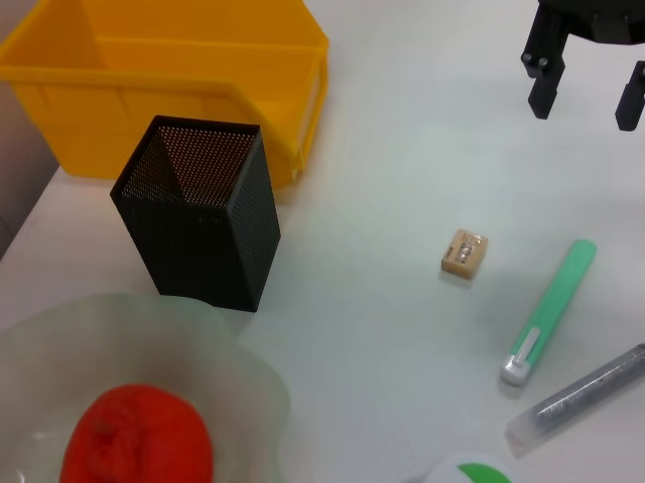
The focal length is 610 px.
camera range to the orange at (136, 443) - 12.0in
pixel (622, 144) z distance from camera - 19.7in
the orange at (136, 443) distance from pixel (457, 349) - 8.0in
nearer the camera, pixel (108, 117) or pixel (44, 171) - pixel (108, 117)
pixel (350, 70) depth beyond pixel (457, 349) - 7.5in
